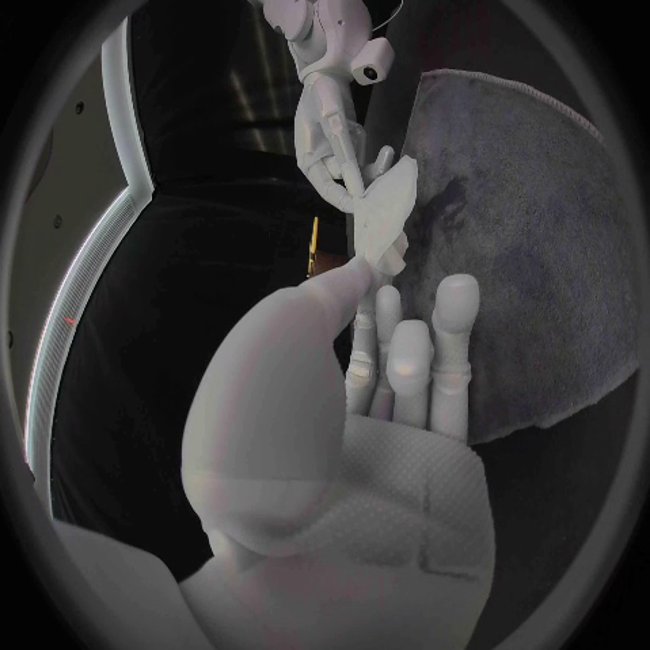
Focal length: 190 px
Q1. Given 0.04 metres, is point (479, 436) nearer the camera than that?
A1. no

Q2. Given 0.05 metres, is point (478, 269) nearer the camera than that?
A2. no

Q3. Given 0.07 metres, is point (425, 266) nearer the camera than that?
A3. no

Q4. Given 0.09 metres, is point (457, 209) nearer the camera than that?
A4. no

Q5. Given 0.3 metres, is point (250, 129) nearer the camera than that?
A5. no

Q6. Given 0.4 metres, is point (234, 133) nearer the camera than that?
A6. no

